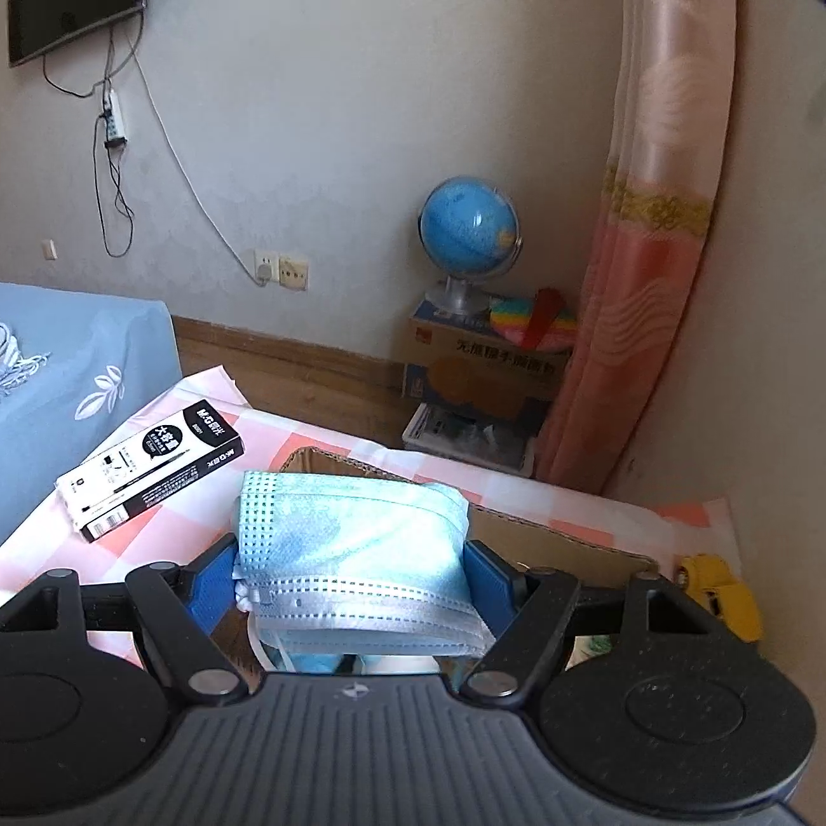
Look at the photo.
1. If I add a logo on one half, which half keeps it off the yellow toy car, left or right?
Left.
2. Suppose the picture is shown in a mirror. Does the cardboard box at (118,483) then appear on the right?
Yes.
3. If you flipped this picture across its vertical axis, on which side of the blue face mask would the yellow toy car be: left or right?
Left.
4. If the yellow toy car and the blue face mask swapped places, would the yellow toy car end up farther from the camera than it is now?
No.
